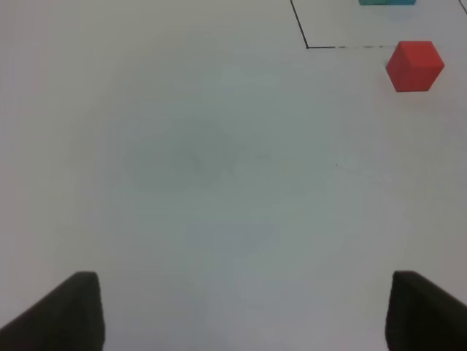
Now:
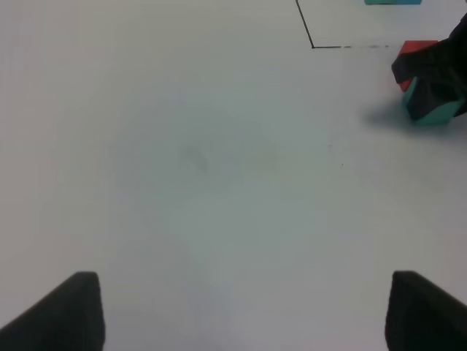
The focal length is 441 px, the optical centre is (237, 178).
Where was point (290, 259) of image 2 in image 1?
[288, 262]
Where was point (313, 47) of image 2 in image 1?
[307, 47]
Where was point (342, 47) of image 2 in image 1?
[337, 47]
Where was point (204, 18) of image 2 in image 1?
[198, 19]
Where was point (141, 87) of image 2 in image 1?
[135, 88]
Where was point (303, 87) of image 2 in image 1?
[299, 88]
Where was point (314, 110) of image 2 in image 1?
[309, 111]
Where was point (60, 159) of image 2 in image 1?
[53, 161]
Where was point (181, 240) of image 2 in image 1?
[177, 243]
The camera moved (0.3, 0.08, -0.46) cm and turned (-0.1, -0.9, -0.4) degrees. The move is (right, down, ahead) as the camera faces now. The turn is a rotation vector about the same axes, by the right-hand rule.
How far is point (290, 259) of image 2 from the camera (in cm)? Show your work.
In image 1: (288, 262)
Lens distortion: small
With the camera's turn undone = (288, 262) rotated by (0.1, 0.9, 0.4) degrees = (294, 262)
Shift in x = 294 - 290 = 4 px, too small to triangulate
Estimated depth ≈ 37.4 cm
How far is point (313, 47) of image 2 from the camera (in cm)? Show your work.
In image 1: (307, 47)
Lens distortion: small
With the camera's turn undone = (307, 47) rotated by (0.1, 0.9, 0.4) degrees = (315, 46)
Shift in x = 315 - 313 = 2 px, too small to triangulate
Estimated depth ≈ 53.8 cm
